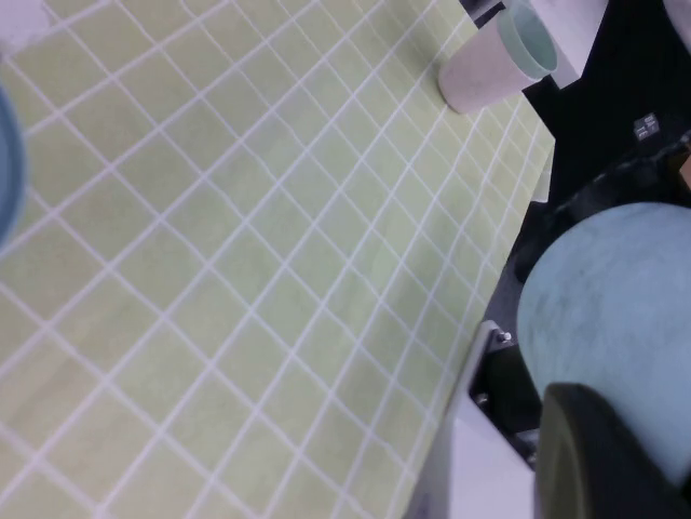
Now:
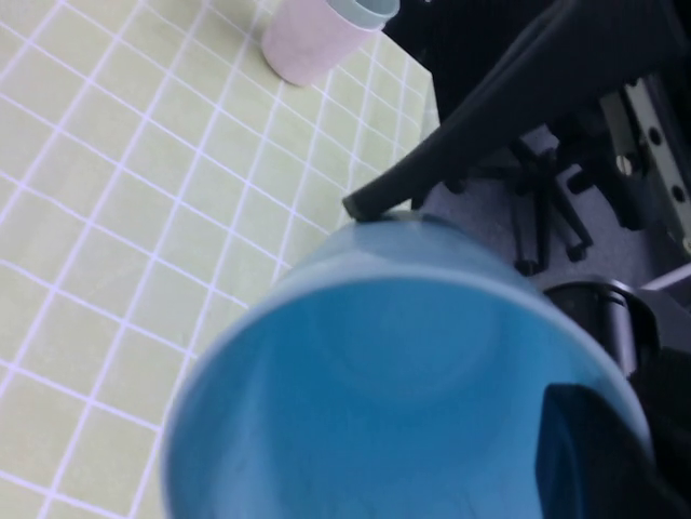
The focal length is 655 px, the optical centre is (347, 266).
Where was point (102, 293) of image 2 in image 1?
[305, 199]
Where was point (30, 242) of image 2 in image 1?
[271, 148]
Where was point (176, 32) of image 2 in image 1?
[383, 46]
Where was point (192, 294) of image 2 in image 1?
[358, 225]
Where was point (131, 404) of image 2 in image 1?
[308, 279]
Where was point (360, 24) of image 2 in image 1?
[526, 72]
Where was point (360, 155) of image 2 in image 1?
[490, 178]
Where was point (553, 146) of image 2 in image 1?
hidden
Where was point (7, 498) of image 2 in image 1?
[226, 301]
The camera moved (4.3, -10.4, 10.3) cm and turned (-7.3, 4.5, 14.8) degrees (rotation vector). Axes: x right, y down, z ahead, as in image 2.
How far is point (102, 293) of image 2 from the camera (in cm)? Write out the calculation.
Match in image 1: (305, 199)
Lens distortion: small
Without the rotation = (305, 199) rotated by (7.3, -4.5, -14.8) degrees = (225, 133)
Parallax in y = 133 − 293 = -160 px
Pixels from centre = 133 − 266 = -133 px
Depth = (focal length × move down − pixels from centre × move ahead) / parallax = (655 × (-10.4) − (-133) × 10.3) / (-160) = (-6812 − (-1369.9)) / (-160) = -5442.1 / (-160) = 34.0 cm
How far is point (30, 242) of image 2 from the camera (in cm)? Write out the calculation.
Match in image 1: (271, 148)
Lens distortion: small
Without the rotation = (271, 148) rotated by (7.3, -4.5, -14.8) degrees = (176, 89)
Parallax in y = 89 − 242 = -153 px
Pixels from centre = 89 − 266 = -177 px
Depth = (focal length × move down − pixels from centre × move ahead) / parallax = (655 × (-10.4) − (-177) × 10.3) / (-153) = (-6812 − (-1823.1)) / (-153) = -4988.9 / (-153) = 32.6 cm
